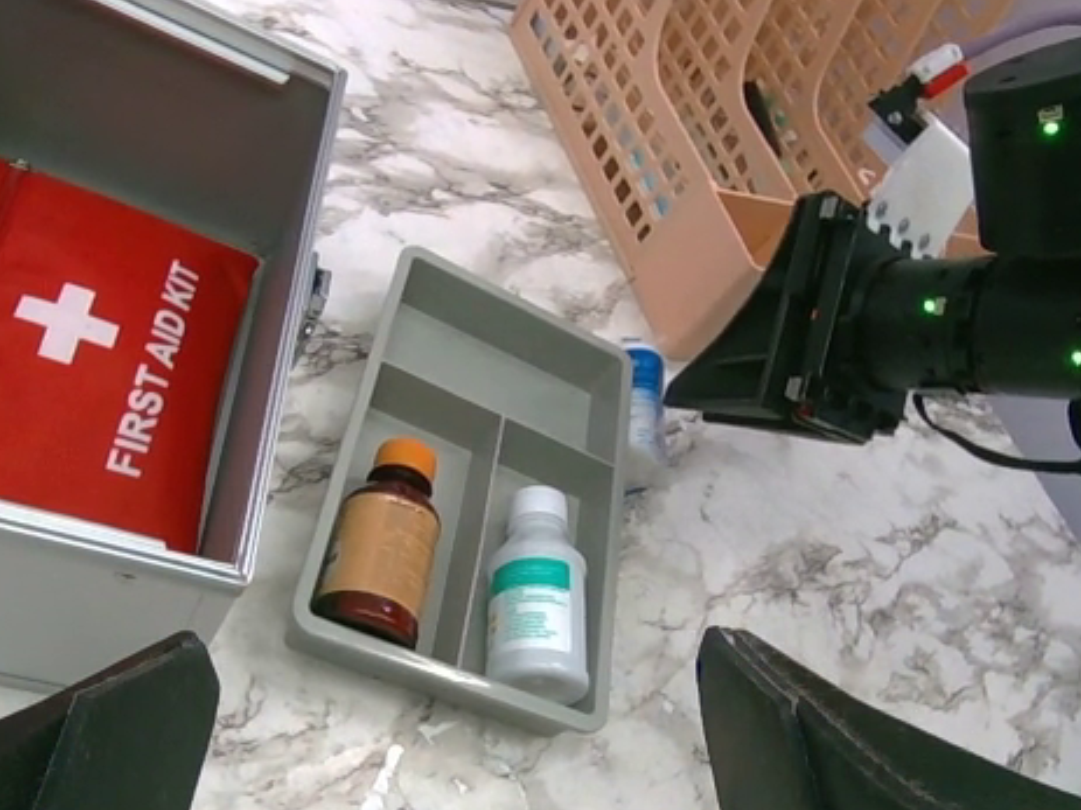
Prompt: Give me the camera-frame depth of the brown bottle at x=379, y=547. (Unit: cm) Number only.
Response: 36.7

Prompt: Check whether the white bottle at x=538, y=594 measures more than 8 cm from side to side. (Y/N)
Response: N

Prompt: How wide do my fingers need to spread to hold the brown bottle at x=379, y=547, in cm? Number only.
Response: 4.3

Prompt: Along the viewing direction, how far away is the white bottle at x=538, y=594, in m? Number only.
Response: 0.398

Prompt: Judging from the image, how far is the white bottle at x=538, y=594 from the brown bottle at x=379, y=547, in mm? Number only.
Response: 75

